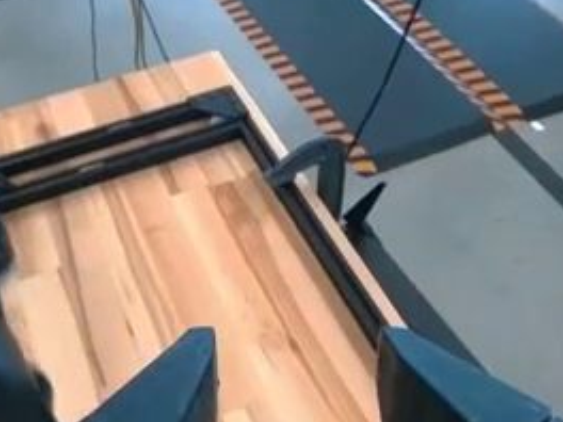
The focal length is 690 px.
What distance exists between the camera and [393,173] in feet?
6.751

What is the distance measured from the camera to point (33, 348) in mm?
652

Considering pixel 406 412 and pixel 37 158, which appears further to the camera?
pixel 37 158

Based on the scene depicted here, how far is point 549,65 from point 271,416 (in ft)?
7.005

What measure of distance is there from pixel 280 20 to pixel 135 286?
210.8 cm

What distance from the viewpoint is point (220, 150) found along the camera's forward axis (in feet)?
2.763

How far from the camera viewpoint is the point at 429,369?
8.9 cm

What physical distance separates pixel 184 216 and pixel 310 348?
0.216 metres

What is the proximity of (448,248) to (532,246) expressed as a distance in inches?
8.56

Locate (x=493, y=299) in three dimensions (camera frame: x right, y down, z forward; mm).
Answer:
(520, 220, 1748)

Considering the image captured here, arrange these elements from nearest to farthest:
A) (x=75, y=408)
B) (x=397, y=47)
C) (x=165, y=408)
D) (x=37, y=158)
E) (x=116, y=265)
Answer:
(x=165, y=408) → (x=75, y=408) → (x=116, y=265) → (x=37, y=158) → (x=397, y=47)

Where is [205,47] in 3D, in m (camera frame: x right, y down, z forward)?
(-0.279, -0.589, 2.536)

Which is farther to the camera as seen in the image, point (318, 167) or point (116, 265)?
point (318, 167)

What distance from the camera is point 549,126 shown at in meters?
2.200

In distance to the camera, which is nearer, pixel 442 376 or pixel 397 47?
pixel 442 376

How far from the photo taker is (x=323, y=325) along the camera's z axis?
0.675 m

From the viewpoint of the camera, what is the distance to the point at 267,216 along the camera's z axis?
0.771 meters

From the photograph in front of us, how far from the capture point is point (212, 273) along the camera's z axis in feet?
2.343

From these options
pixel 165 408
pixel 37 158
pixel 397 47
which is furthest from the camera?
pixel 397 47

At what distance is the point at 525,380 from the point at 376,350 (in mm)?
1072

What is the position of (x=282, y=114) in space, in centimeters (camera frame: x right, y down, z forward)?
(-0.1, -31.0, 226.7)

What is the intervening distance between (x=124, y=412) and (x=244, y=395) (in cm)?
56.9

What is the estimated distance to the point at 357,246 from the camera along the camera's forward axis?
96.4 centimetres
